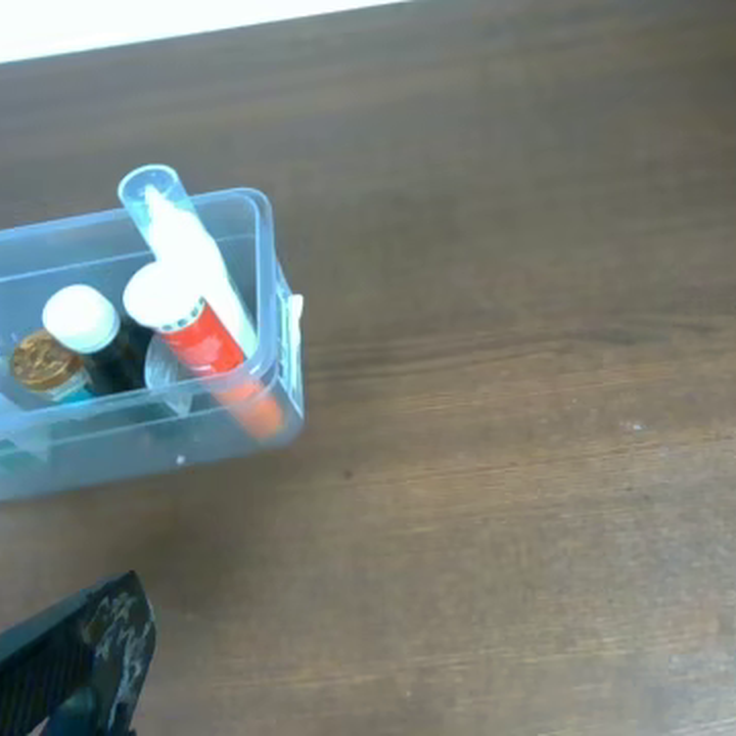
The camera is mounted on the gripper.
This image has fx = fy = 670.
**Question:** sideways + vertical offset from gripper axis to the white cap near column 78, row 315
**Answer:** Left by 0.194 meters, down by 0.042 meters.

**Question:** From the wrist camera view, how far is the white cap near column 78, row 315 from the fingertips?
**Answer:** 0.308 meters.

